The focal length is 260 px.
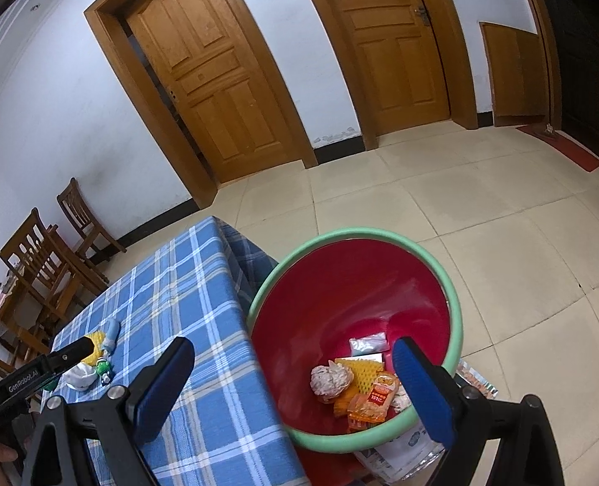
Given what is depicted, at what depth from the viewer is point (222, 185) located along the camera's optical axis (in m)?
2.182

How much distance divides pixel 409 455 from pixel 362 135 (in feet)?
5.780

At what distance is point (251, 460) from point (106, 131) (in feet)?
7.170

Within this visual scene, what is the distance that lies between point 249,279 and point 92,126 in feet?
6.518

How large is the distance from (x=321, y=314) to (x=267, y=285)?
0.120 m

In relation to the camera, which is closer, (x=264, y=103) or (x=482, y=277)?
(x=482, y=277)

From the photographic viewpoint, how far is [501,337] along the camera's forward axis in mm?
558

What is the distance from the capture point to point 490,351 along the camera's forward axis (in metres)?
0.548

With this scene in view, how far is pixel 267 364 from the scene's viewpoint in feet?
1.002

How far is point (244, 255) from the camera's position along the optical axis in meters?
0.523

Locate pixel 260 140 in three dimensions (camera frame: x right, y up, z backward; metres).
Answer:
(-0.301, 0.806, -1.886)

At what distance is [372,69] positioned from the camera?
1503mm

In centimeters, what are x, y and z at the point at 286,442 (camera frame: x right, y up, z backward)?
(-0.9, -14.8, -14.9)

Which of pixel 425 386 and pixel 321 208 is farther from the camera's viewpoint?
pixel 321 208

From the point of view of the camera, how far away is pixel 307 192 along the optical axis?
1539 mm

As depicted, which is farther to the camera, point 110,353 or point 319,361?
point 319,361

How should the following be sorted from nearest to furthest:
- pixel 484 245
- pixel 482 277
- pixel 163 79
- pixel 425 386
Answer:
pixel 425 386, pixel 482 277, pixel 484 245, pixel 163 79

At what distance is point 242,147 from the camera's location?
1.937m

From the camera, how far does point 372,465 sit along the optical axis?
0.277 m

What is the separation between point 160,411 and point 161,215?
2240 mm

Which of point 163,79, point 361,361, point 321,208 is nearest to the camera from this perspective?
point 361,361

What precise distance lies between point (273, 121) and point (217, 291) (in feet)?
5.747

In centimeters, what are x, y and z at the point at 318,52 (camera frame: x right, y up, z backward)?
(12.4, 118.0, -125.4)
